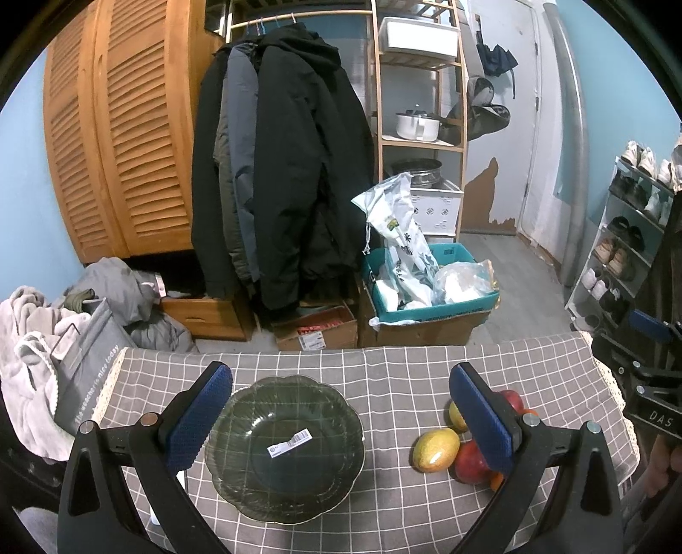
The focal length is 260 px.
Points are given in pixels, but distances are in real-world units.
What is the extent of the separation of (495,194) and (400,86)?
3.790 ft

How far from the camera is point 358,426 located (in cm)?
32.5

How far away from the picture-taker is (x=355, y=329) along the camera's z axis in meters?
0.860

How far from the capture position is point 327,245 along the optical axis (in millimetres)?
721

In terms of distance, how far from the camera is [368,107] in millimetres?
874

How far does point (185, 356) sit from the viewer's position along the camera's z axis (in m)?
0.462

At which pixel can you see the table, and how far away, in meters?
[404,367], 0.456 meters

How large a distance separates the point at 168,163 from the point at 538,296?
175.1 cm

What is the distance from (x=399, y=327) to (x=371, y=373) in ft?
0.735

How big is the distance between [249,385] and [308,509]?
24.9cm

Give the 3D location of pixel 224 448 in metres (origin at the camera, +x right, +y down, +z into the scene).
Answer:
(-0.182, 0.256, 0.329)

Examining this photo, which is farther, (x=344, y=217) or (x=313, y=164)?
(x=344, y=217)

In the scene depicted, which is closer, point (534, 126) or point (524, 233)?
point (534, 126)

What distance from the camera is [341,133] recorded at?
0.567m

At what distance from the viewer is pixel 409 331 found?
2.150 ft

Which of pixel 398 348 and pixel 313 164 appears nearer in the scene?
pixel 398 348

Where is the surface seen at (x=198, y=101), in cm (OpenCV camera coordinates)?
(-36.1, -47.8, 47.3)

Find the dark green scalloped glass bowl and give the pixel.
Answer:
[285, 447]

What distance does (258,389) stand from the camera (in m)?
0.393
